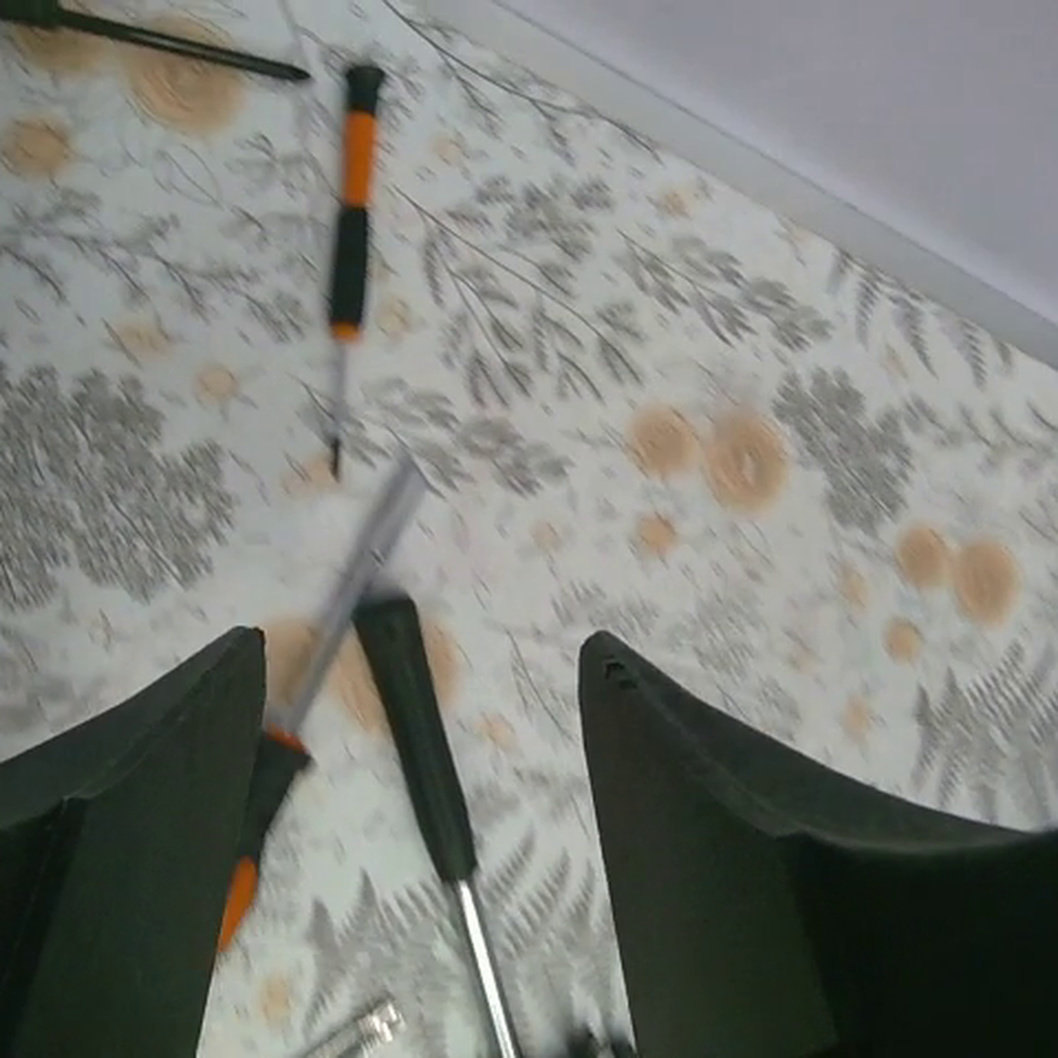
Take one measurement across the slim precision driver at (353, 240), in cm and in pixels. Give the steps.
True size ≈ 14.2 cm
Endpoints: (336, 474), (366, 65)
Apparent size = √((366 - 336)² + (474 - 65)²) = 410 px
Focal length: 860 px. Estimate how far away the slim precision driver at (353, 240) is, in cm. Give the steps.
Depth = focal length × true size / apparent size = 860 × 14.2 / 410 = 29.8 cm
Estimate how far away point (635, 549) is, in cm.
34.5
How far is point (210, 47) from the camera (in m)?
0.288
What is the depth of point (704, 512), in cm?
35.5
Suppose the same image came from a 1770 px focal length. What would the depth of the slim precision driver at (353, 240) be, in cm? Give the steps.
Depth = focal length × true size / apparent size = 1770 × 14.2 / 410 = 61.3 cm
